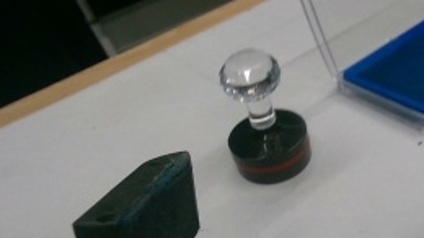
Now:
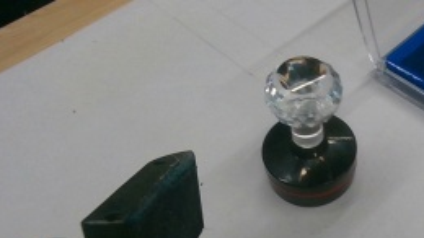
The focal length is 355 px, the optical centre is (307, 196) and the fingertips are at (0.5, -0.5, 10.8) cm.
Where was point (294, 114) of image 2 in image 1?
[247, 97]
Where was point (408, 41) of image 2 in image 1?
[364, 60]
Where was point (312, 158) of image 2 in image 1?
[266, 140]
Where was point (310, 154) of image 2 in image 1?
[265, 135]
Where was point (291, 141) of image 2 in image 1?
[250, 126]
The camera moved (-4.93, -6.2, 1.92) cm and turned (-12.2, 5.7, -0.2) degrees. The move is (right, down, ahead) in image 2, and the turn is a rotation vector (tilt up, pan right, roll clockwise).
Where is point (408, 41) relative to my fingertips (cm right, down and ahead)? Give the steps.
Same point in image 1: (364, 60)
Lens distortion: small
Corrected for the turn = (364, 60) rotated by (12.2, -5.7, 0.2) degrees = (333, -33)
Shift in x = 333 - 408 = -75 px
Pixels from centre = 333 - 307 = 26 px
Depth = (focal length × move right - pixels from centre × move ahead) / shift = (355 × (-4.93) - 26 × 1.92) / (-75) = (-1750.15 - 49.92) / (-75) = -1800.07 / (-75) = 24.0 cm
Right of the camera = (x - centre x) × depth / focal length = (408 - 307) × 24.0 / 355 = 6.8 cm
Down from the camera = (y - centre y) × depth / focal length = (41 - 196) × 24.0 / 355 = -10.5 cm
From the fingertips = (right, down, depth) - fingertips = (6.8, -10.5, 24.0) - (0.5, -0.5, 10.8) = (6.3, -10.0, 13.2) cm
Between the fingers? no
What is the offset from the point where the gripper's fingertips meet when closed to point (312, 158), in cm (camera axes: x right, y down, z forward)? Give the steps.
Same point in image 1: (266, 140)
Lens distortion: small
Corrected for the turn = (266, 140) rotated by (12.2, -5.7, 0.2) degrees = (226, 57)
Shift in y = 57 - 158 = -101 px
Pixels from centre = 57 - 196 = -139 px
Depth = (focal length × move down - pixels from centre × move ahead) / shift = (355 × (-6.2) - (-139) × 1.92) / (-101) = (-2201 - (-266.88)) / (-101) = -1934.12 / (-101) = 19.1 cm
Right of the camera = (x - centre x) × depth / focal length = (312 - 307) × 19.1 / 355 = 0.3 cm
Down from the camera = (y - centre y) × depth / focal length = (158 - 196) × 19.1 / 355 = -2.0 cm
From the fingertips = (right, down, depth) - fingertips = (0.3, -2.0, 19.1) - (0.5, -0.5, 10.8) = (-0.2, -1.5, 8.3) cm
Between the fingers? no
